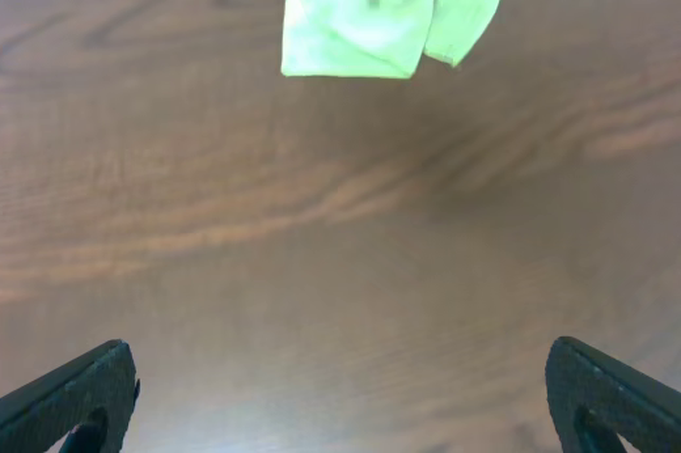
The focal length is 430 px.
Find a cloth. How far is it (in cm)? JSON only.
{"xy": [362, 26], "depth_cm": 39.0}
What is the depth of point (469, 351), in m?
0.317
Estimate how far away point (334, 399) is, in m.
0.313
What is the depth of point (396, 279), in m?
0.336
